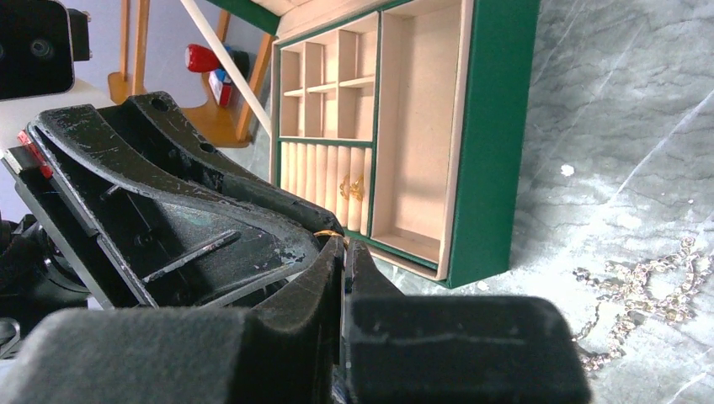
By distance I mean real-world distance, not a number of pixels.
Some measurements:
**Question:** Tell me how far it is between the point at (147, 340) and the point at (379, 206).
**Answer:** Best guess: 222 millimeters.

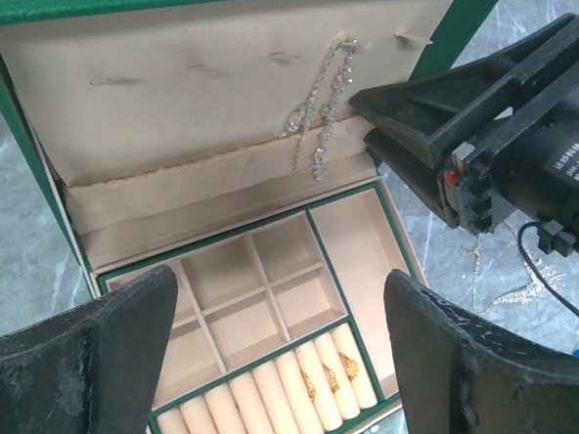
**Question:** Tell me how far it is between the point at (430, 156) and the point at (216, 210).
**Answer:** Best guess: 146 millimeters.

